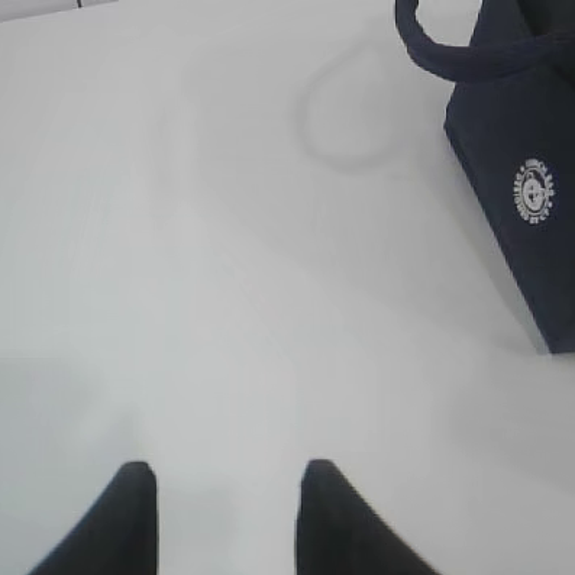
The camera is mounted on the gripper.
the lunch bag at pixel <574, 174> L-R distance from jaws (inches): right by 6.8
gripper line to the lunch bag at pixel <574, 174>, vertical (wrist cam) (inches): up by 0.7
